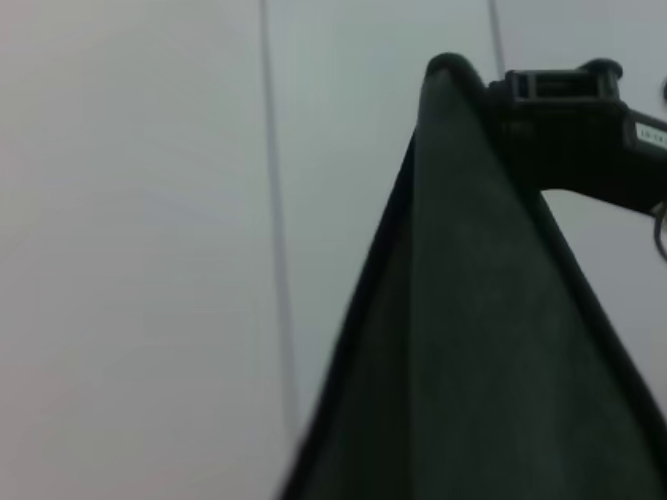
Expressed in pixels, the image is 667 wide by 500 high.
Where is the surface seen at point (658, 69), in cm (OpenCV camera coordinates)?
(29.6, -16.5, 87.9)

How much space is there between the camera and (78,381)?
1.587ft

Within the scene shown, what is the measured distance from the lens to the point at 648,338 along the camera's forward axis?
0.825 meters

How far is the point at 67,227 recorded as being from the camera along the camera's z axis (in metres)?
0.499

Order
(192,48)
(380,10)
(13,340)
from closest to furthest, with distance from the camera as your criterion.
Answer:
(13,340)
(192,48)
(380,10)

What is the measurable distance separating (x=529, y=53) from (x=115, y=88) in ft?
1.584

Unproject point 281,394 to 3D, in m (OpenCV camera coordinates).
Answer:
(-0.031, 0.087, 0.590)

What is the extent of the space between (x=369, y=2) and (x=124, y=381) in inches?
15.69

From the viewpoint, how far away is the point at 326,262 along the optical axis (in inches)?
25.65

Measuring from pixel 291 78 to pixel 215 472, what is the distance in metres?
0.277

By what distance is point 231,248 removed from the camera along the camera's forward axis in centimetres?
58.5

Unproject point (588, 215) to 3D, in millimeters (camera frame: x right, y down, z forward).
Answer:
(226, -31, 859)

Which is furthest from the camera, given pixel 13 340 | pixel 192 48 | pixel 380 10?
pixel 380 10

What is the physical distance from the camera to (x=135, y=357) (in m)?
0.512

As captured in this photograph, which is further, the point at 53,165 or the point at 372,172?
the point at 372,172

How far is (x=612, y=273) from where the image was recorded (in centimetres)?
84.3

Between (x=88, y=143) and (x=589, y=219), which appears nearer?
(x=88, y=143)

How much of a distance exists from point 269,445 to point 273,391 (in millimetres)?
32

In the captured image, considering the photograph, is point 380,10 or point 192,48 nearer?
point 192,48

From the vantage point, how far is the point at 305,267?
0.634m

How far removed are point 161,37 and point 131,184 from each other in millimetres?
102

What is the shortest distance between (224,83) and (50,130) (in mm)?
142

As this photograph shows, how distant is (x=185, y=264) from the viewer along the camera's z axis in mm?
554
